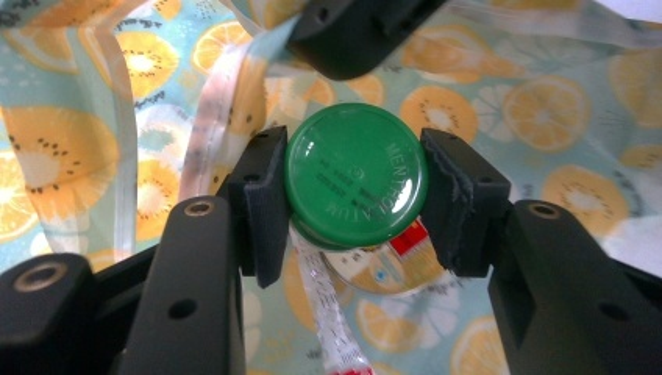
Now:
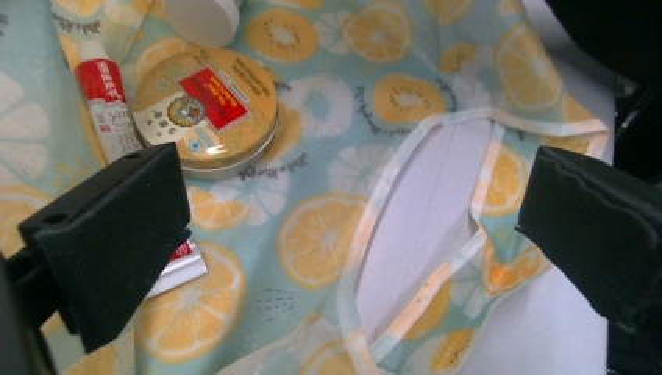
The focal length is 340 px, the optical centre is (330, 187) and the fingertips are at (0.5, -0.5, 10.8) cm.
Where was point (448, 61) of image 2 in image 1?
[636, 156]
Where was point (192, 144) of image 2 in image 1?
[377, 273]
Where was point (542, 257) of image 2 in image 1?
out of view
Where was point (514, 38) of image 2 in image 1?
out of view
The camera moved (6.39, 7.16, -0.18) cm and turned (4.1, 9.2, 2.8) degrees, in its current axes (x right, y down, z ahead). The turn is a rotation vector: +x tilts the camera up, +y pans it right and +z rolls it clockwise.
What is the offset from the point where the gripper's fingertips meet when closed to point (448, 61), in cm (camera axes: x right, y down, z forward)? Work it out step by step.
Same point in image 1: (636, 156)
Lens distortion: small
With the camera's turn undone = (636, 156) rotated by (-4.1, -9.2, -2.8) degrees = (547, 171)
Parallax in y = 171 − 61 = 110 px
Pixels from centre = 171 − 187 = -16 px
Depth = (focal length × move down − pixels from centre × move ahead) / parallax = (340 × 7.16 − (-16) × (-0.18)) / 110 = (2434.4 − 2.88) / 110 = 2431.52 / 110 = 22.1 cm
Right of the camera = (x − centre x) × depth / focal length = (448 − 330) × 22.1 / 340 = 7.7 cm
Down from the camera = (y − centre y) × depth / focal length = (61 − 187) × 22.1 / 340 = -8.2 cm
From the fingertips = (right, down, depth) − fingertips = (7.7, -8.2, 22.1) − (0.5, -0.5, 10.8) = (7.2, -7.7, 11.3) cm
Would closing now pinch that exact spot? no
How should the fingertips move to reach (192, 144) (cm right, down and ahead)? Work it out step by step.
Same point in image 1: (377, 273)
Lens distortion: small
With the camera's turn undone = (377, 273) rotated by (-4.1, -9.2, -2.8) degrees = (327, 297)
Parallax in y = 297 − 144 = 153 px
Pixels from centre = 297 − 187 = 110 px
Depth = (focal length × move down − pixels from centre × move ahead) / parallax = (340 × 7.16 − 110 × (-0.18)) / 153 = (2434.4 − (-19.8)) / 153 = 2454.2 / 153 = 16.0 cm
Right of the camera = (x − centre x) × depth / focal length = (192 − 330) × 16.0 / 340 = -6.5 cm
Down from the camera = (y − centre y) × depth / focal length = (144 − 187) × 16.0 / 340 = -2.0 cm
From the fingertips = (right, down, depth) − fingertips = (-6.5, -2.0, 16.0) − (0.5, -0.5, 10.8) = (-7.0, -1.5, 5.2) cm
Would closing now pinch that exact spot? no
